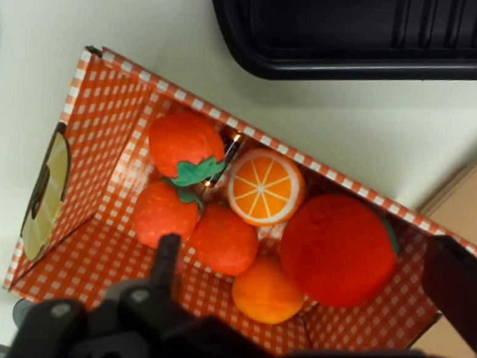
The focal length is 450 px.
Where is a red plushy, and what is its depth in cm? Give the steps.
Pixel: (336, 245)
Edge pixels: (297, 211), (378, 291)
Span in the image = √((378 - 297)² + (291 - 211)²) = 114 px
Physical span ≈ 7.6 cm
Distance from the camera = focal length × physical span / span in the image = 450 × 7.6 / 114 = 30.0 cm
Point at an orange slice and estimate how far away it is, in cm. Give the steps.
Pixel: (268, 182)
Edge pixels: (228, 187), (304, 187)
Span in the image = 304 - 228 = 76 px
Physical span ≈ 5.5 cm
Distance from the camera = focal length × physical span / span in the image = 450 × 5.5 / 76 = 32.6 cm
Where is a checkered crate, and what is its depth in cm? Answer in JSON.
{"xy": [89, 256], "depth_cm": 35.7}
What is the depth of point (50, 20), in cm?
33.2
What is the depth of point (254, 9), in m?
0.315
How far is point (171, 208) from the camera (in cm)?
32.7
